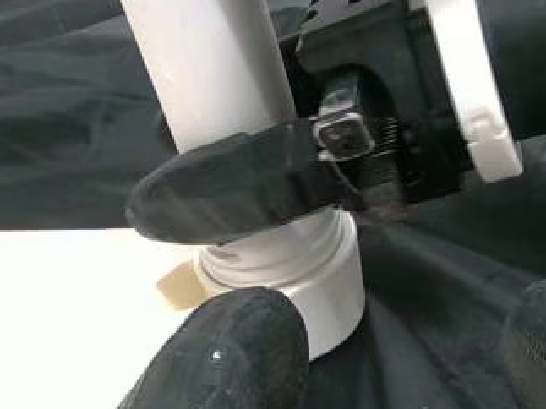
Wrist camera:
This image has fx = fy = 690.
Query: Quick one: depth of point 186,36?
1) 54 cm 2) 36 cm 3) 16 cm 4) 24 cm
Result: 3) 16 cm
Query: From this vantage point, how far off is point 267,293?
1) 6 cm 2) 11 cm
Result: 2) 11 cm
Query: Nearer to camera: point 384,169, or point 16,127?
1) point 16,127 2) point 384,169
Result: 2) point 384,169
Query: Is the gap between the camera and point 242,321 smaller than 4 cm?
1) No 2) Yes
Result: 1) No
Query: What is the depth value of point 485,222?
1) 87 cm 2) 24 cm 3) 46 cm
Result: 2) 24 cm
